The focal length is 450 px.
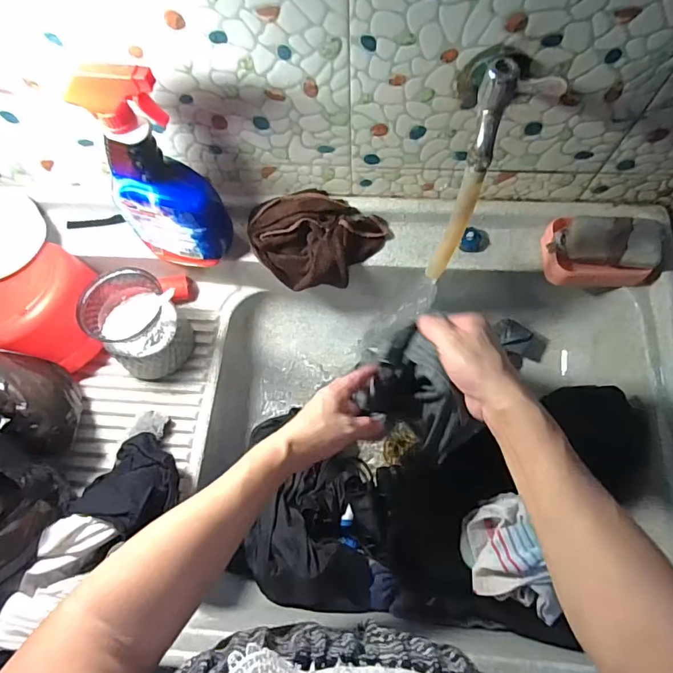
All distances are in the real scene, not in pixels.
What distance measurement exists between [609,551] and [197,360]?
527 mm

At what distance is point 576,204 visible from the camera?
604 millimetres

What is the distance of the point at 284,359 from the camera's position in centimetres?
76.5

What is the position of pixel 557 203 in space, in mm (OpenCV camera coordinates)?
(295, -178, 604)

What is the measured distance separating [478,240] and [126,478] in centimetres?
52.6

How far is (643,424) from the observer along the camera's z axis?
1.763ft

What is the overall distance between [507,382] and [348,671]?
23.8cm

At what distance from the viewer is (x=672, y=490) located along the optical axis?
498mm

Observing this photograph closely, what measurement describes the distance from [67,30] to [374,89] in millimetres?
294

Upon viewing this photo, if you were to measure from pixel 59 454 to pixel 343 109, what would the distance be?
0.52 metres

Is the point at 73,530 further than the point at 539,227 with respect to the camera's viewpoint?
No

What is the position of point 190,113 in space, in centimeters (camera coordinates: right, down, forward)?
(-16.3, -24.8, 50.5)

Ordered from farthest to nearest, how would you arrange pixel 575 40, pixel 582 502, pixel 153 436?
pixel 153 436
pixel 575 40
pixel 582 502

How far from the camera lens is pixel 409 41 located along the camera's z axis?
0.41 metres

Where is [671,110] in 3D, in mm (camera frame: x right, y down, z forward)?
(340, -230, 460)

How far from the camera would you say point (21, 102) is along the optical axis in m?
0.51

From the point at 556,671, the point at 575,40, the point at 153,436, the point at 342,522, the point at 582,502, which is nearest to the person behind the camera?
the point at 582,502

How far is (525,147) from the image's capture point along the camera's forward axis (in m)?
0.52

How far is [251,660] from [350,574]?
0.38m

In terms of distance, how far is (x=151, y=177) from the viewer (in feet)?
1.63

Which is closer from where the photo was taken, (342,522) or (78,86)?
(78,86)

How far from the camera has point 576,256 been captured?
0.57 m
